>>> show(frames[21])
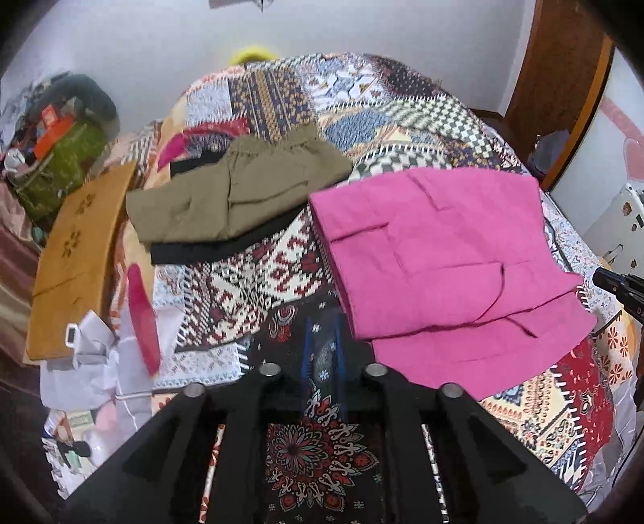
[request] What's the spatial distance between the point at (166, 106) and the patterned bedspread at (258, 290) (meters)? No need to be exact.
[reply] 1.46
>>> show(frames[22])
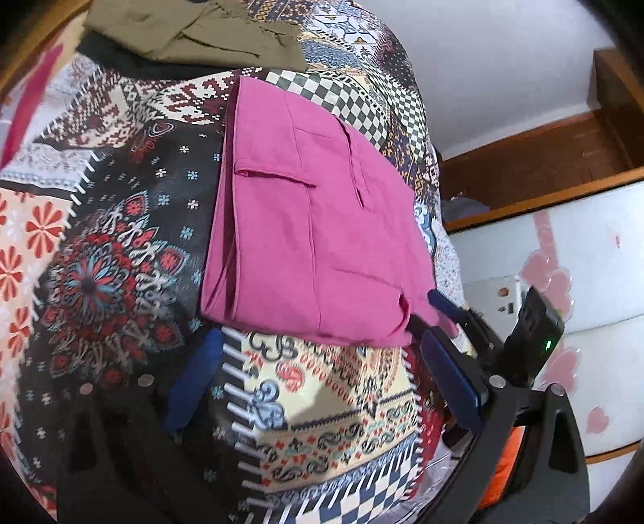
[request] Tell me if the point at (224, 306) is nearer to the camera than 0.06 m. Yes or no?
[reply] no
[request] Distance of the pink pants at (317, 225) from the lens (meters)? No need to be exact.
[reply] 0.14
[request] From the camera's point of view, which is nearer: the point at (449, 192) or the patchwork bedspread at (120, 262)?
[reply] patchwork bedspread at (120, 262)
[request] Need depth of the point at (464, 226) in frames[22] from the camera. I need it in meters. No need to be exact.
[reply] 1.33
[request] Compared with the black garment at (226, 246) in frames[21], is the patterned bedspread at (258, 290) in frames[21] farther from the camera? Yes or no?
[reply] no
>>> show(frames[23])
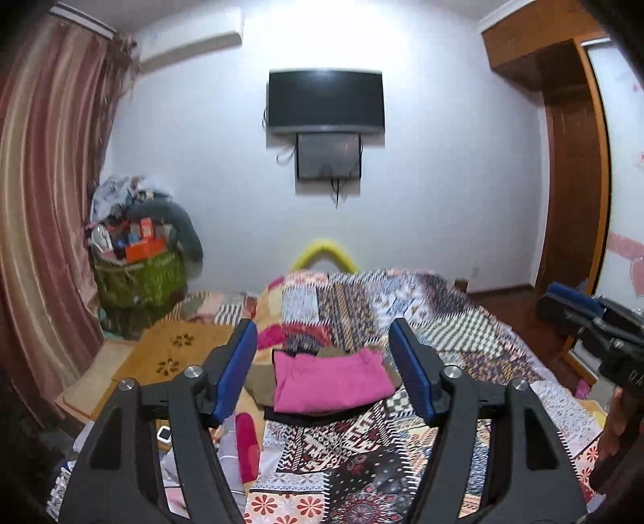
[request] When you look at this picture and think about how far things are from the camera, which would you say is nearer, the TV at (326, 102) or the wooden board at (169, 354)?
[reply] wooden board
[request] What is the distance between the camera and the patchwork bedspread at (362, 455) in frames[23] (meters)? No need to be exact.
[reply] 0.30
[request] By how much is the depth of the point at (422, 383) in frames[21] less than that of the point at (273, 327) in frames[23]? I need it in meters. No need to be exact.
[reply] 0.61
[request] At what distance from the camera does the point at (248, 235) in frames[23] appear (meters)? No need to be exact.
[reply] 1.60
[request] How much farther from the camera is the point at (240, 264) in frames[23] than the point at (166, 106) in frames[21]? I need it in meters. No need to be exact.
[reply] 0.64
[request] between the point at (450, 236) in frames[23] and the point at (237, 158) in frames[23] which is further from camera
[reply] point at (450, 236) in frames[23]
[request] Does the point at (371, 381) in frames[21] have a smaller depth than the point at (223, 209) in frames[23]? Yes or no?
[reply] yes
